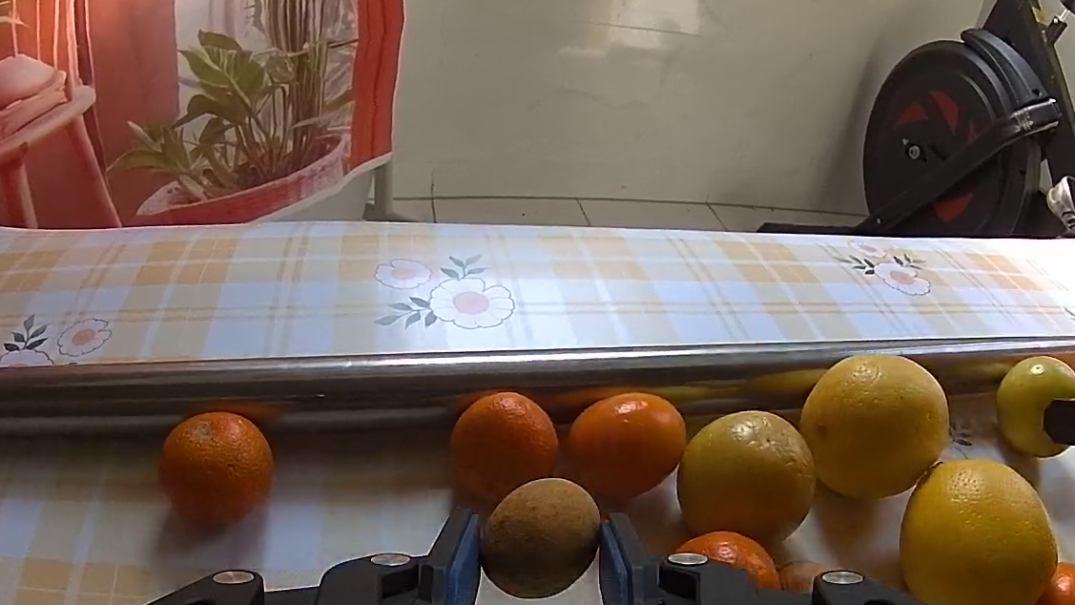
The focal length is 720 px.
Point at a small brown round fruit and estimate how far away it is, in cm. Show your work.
Position in the image: (540, 537)
Edge pixels: (501, 590), (580, 487)
Size in pixels = √((580 − 501)² + (590 − 487)²) = 130 px
Actual size ≈ 2.7 cm
Depth = focal length × actual size / size in pixels = 720 × 2.7 / 130 = 15.0 cm
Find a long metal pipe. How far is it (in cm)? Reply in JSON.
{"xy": [359, 383], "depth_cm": 24.1}
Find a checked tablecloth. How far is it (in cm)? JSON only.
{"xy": [25, 573], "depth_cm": 18.4}
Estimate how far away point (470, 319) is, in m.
0.320
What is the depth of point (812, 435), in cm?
24.6
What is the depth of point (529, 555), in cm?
14.1
